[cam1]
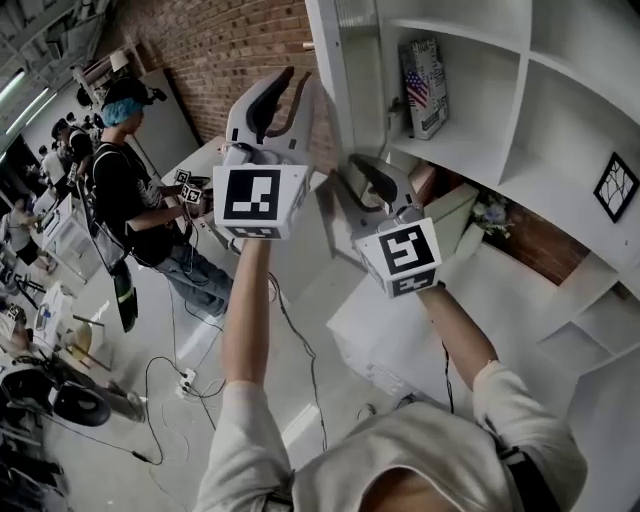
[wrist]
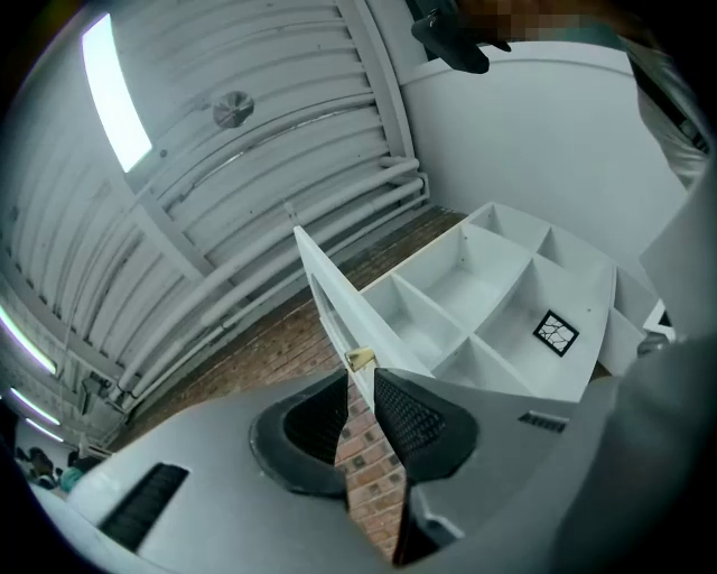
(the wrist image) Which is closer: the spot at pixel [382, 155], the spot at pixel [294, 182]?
the spot at pixel [294, 182]
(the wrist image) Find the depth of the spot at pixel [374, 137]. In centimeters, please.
114.9 centimeters
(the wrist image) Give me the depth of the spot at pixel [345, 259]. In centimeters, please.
124.9 centimeters
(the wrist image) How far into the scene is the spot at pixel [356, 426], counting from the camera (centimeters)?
53.4 centimeters
